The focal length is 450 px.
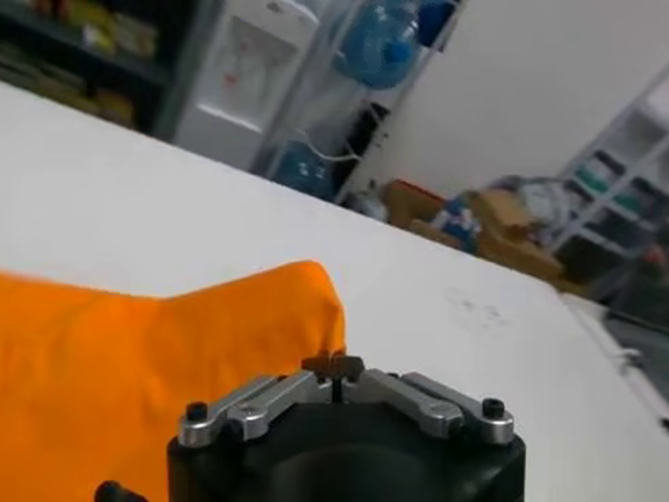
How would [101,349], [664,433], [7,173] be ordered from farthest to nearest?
[664,433] → [7,173] → [101,349]

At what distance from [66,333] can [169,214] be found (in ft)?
0.663

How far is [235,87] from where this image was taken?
5.016 feet

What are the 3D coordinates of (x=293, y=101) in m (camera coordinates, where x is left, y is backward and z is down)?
(0.184, -1.974, -0.658)

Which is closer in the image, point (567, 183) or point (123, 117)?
point (123, 117)

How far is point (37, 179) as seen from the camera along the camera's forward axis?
0.410 m

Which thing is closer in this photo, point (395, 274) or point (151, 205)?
point (151, 205)

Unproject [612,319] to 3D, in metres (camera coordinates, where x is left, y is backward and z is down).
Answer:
(-0.564, -0.936, 0.140)

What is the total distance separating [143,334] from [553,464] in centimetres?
46.2

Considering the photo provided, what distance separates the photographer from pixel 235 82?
1518 mm

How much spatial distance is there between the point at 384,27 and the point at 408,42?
9.2 centimetres

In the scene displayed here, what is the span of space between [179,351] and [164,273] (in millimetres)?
124

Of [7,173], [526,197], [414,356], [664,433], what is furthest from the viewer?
[526,197]

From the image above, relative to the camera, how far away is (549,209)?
244.9cm

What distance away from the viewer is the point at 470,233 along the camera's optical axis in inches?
86.75

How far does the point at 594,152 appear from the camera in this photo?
2502mm

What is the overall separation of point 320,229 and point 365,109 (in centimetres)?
152.0

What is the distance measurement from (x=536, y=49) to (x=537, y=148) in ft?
1.796

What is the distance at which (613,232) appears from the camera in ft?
8.683

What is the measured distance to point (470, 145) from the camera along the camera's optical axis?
2.352 m

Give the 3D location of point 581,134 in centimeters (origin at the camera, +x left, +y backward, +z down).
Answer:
(-131.7, -246.6, -62.3)

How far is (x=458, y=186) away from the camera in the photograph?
2.512 m

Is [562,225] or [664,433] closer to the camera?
[664,433]
